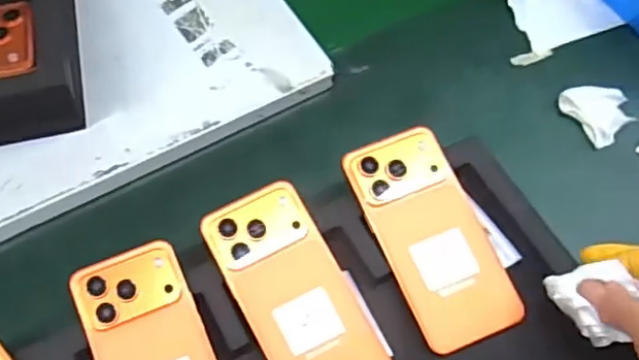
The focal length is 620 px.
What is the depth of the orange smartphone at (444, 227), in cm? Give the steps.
Edge pixels: (383, 139), (482, 340)
Physical size across the view ≈ 16.6 cm
Size in pixels = √((482 − 383)² + (340 − 139)²) = 224 px
Distance = focal length × physical size / size in pixels = 620 × 16.6 / 224 = 45.9 cm
